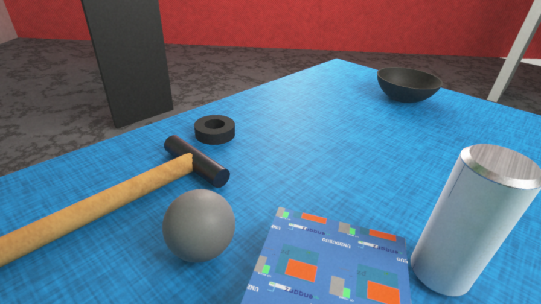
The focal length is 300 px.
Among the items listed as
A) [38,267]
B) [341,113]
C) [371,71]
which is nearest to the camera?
[38,267]

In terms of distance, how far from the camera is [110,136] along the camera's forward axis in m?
1.837

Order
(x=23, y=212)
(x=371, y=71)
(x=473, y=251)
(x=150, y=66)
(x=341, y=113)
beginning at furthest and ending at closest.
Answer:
(x=150, y=66)
(x=371, y=71)
(x=341, y=113)
(x=23, y=212)
(x=473, y=251)

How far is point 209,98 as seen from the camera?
236.2 centimetres

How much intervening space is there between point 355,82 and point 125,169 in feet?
1.748

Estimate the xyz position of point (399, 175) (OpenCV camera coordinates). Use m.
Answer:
(0.179, 0.033, 0.422)

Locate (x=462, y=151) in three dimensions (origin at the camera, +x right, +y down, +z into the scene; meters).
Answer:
(0.148, 0.000, 0.234)

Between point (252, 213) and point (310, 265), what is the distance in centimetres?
11.1

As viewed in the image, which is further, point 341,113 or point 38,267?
point 341,113

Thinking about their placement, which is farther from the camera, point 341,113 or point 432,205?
point 341,113

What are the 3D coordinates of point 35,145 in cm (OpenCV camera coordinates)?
(-132.4, -3.9, 172.0)

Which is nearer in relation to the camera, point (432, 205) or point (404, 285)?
point (404, 285)

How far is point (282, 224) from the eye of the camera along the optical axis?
29.1 cm

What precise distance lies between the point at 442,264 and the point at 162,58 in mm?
1998

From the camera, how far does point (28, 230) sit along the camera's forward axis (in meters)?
0.282

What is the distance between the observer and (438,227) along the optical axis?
9.97 inches

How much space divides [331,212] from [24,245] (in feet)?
1.005

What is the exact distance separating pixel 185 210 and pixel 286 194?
0.493ft

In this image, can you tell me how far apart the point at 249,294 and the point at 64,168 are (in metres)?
0.317

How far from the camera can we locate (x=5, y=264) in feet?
0.893

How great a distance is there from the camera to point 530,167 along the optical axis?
0.704 feet

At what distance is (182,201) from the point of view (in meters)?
0.268

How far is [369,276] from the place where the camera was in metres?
0.249
